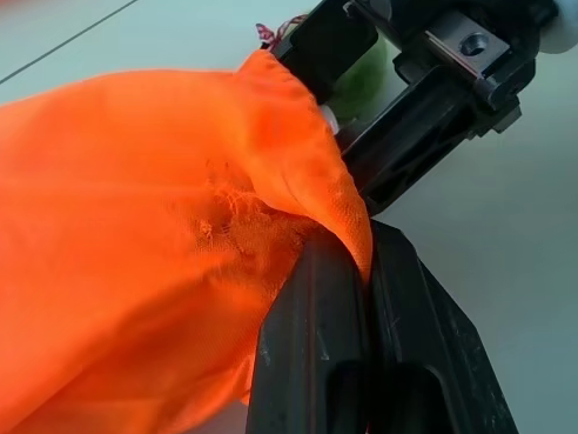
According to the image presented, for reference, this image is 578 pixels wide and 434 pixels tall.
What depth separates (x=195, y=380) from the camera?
105 millimetres

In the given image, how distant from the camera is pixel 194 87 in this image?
12.5cm

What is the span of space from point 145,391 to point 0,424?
0.120ft

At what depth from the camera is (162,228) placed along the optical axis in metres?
0.113

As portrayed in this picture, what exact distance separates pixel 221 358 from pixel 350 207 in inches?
1.89

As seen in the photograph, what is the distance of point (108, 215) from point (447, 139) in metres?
0.089

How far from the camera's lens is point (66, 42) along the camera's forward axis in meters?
0.264

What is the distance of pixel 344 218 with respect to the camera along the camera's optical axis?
0.079 metres

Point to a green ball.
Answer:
(362, 69)

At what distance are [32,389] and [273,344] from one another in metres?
0.075

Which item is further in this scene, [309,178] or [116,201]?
[116,201]

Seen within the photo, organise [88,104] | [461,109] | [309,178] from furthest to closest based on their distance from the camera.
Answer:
[88,104]
[461,109]
[309,178]

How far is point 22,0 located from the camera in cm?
30.0

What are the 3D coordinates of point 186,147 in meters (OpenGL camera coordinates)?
(-0.027, 0.018, -0.121)

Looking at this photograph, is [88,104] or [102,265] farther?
[88,104]

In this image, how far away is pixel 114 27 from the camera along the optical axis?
0.269 meters

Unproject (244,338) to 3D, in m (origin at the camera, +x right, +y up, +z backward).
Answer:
(-0.010, -0.026, -0.103)

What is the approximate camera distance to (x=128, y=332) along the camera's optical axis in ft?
0.352
